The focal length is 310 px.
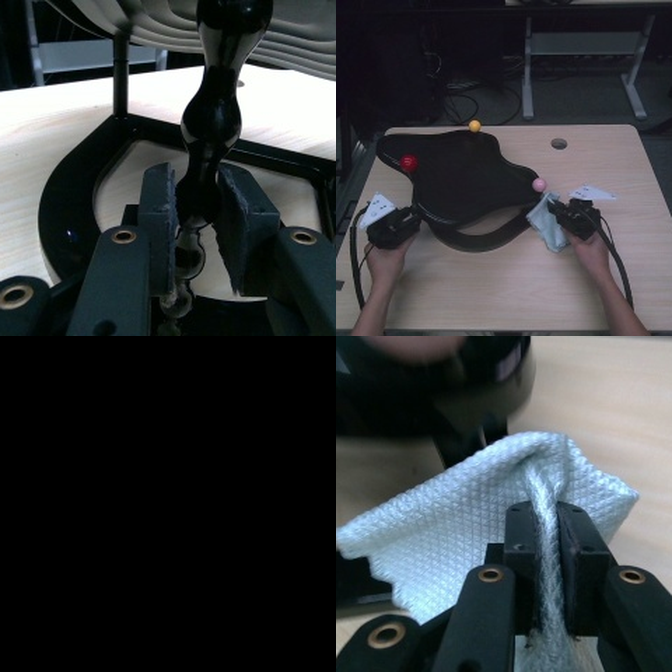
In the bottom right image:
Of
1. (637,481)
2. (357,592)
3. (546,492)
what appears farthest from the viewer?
(637,481)

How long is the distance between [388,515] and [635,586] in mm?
89

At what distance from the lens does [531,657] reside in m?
0.079

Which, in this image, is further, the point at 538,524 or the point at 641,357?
the point at 641,357

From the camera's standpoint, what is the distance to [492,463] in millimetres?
97

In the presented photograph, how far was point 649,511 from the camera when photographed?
0.176 m

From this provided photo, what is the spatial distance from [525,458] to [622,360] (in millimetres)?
279

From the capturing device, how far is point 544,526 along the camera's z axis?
0.093 metres

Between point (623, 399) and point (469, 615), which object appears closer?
point (469, 615)

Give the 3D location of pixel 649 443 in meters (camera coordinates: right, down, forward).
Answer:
(0.106, -0.045, 0.219)

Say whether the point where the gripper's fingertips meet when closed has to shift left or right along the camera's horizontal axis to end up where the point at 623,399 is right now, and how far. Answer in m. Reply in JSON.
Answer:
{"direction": "right", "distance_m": 0.093}

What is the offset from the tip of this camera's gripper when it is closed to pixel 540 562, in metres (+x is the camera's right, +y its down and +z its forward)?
(-0.002, 0.010, -0.027)

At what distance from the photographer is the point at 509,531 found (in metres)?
0.083

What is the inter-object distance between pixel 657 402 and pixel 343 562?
26.3 centimetres

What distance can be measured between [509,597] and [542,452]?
5.5 centimetres

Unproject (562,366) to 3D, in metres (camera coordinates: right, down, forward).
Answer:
(0.063, -0.149, 0.326)

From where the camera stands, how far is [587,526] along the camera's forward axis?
0.083 metres

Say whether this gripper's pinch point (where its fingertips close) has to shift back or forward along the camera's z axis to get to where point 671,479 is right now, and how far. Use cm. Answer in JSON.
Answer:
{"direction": "forward", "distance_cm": 7.9}

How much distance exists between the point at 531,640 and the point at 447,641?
3.5 centimetres

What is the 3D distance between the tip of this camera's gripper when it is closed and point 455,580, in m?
0.038

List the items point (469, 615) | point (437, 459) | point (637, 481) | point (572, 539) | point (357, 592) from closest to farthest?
point (469, 615), point (572, 539), point (357, 592), point (637, 481), point (437, 459)

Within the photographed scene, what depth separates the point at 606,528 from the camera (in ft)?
0.386

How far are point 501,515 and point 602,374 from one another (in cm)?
25.8

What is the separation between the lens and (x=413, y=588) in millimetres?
127

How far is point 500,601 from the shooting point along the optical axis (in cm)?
6.0

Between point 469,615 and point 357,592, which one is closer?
point 469,615

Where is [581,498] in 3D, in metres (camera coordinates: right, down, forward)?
(0.029, -0.002, 0.112)
